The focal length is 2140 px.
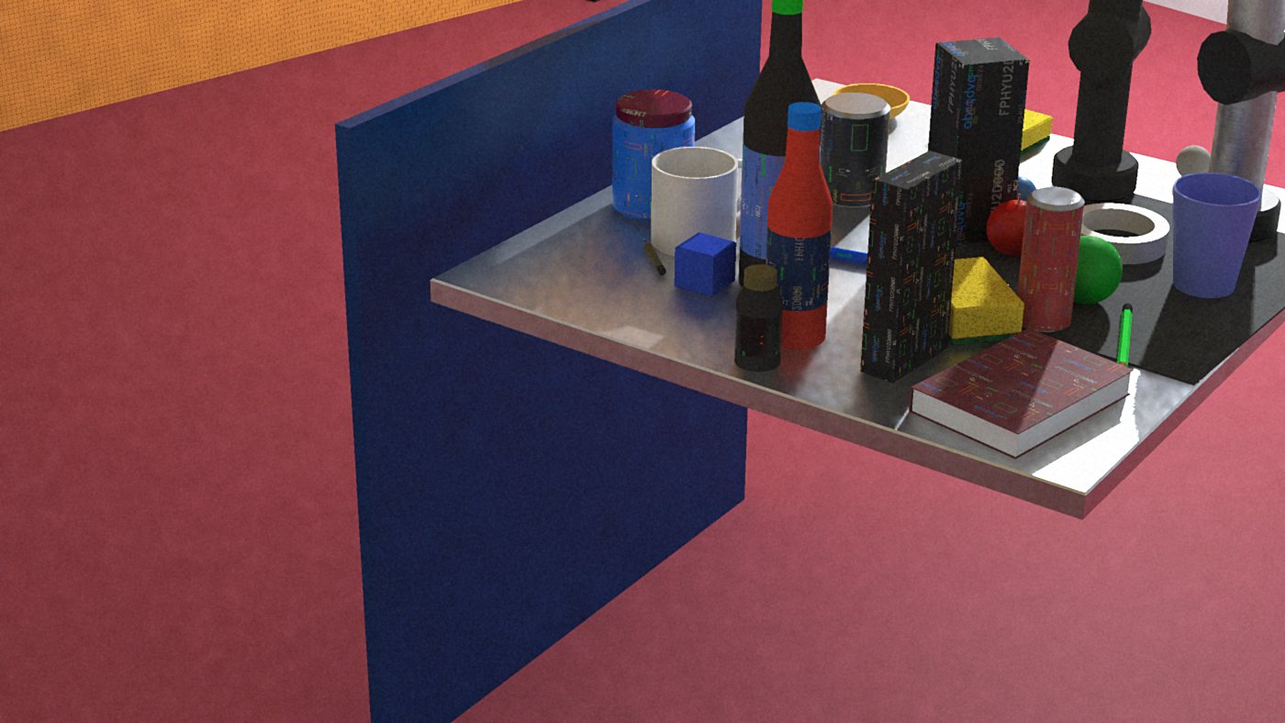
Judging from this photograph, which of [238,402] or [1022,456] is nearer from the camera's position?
[1022,456]

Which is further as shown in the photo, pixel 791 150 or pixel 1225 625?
pixel 1225 625

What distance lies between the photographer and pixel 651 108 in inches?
88.78

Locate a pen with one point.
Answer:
[654, 258]

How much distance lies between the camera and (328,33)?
4769 millimetres

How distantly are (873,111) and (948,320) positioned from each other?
357mm

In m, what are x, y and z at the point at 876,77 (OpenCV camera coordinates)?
(0.507, -0.616, 4.650)

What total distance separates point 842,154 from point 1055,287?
0.358 m

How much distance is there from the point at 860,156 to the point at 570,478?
605 mm

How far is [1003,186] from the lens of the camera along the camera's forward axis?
2.225 meters

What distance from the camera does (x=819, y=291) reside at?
2008mm

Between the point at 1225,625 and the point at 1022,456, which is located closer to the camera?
the point at 1022,456

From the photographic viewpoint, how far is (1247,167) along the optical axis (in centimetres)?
223.1

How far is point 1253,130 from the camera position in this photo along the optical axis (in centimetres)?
221.2

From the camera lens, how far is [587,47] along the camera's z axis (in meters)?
2.435

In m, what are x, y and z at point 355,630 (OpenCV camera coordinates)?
(-0.369, 0.346, 2.756)

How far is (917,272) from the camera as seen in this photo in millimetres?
1940

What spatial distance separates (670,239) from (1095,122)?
49.5 cm
